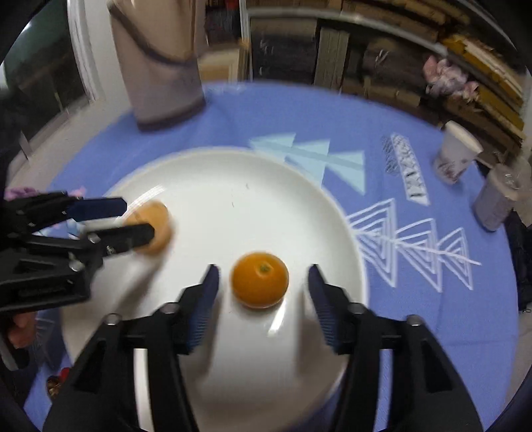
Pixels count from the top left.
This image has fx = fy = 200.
Prompt: Give me the width of the small orange fruit @ (259, 276), please. Spell it out.
Response: three centimetres

Prompt: Find the real distance, not the image one, between the white plate @ (261, 371) and the small orange fruit @ (259, 276). Spell it out.
Response: seven centimetres

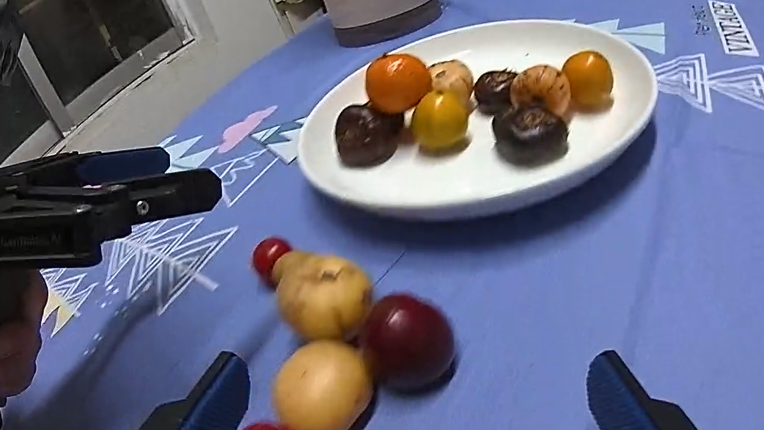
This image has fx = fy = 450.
Prompt: Give me the width of the dark fruit @ (409, 347), please. Spell it out.
Response: four centimetres

Prompt: Find the real distance, not the image one, between the dark fruit @ (409, 347) and the plate @ (479, 45). Spell it out.
Response: thirty-two centimetres

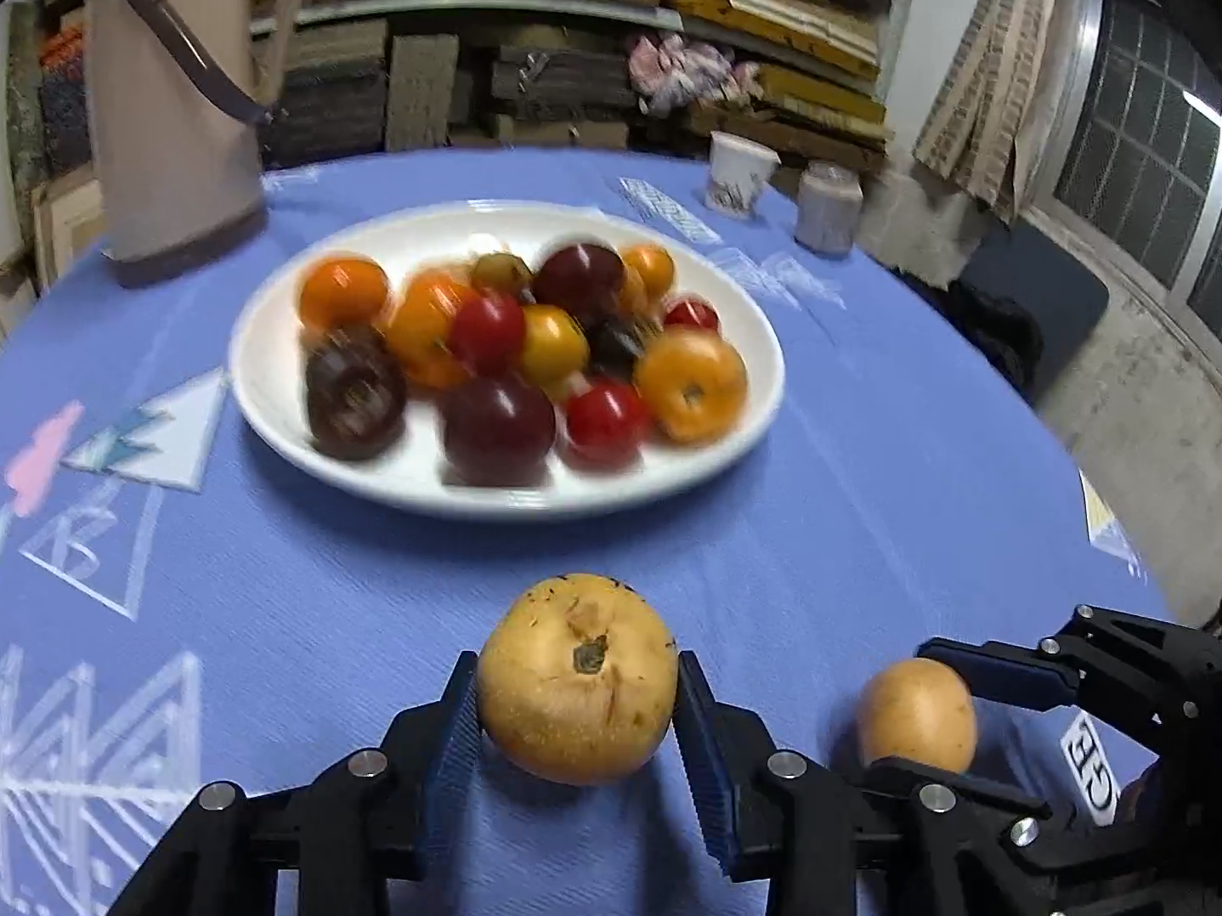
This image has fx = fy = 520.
Prompt: Give me the width of the small round brown fruit @ (579, 661), please. Spell it out.
Response: four centimetres

Prompt: Find the real distance, not the image one, between the small round brown fruit @ (579, 661) and the white plate @ (272, 351). Spell it out.
Response: twenty-one centimetres

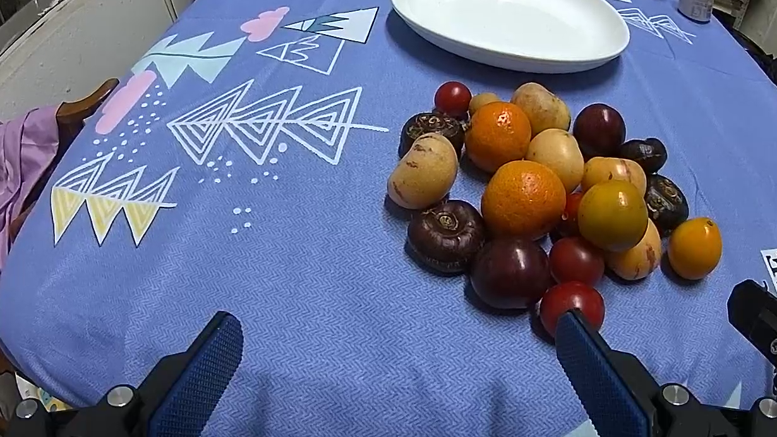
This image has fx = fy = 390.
Prompt: Find the real distance, not the image one, between the can @ (695, 2) and the white oval plate @ (499, 14). Spell it out.
Response: forty centimetres

